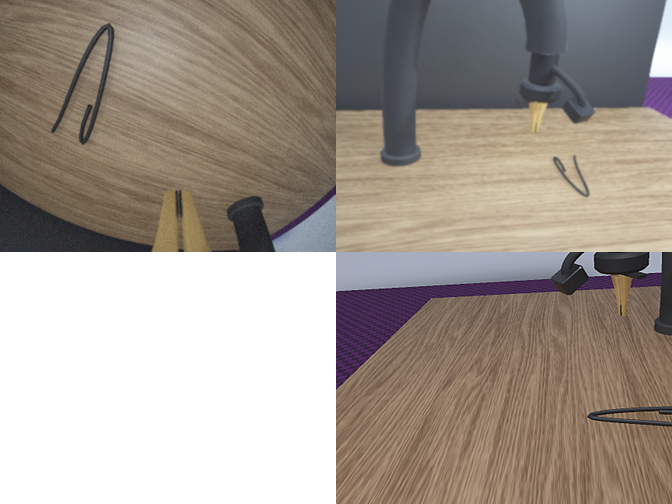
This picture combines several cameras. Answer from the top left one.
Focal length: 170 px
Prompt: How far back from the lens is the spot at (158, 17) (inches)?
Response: The camera is 5.6 in from the spot at (158, 17).

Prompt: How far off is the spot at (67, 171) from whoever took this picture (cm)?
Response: Roughly 26.5 cm.

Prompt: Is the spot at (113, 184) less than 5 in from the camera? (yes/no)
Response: no

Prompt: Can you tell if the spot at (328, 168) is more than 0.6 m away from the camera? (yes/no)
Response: no

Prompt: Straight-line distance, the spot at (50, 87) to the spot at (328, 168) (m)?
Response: That's roughly 0.619 m.

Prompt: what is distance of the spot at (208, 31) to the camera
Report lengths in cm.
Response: That's 15.0 cm.

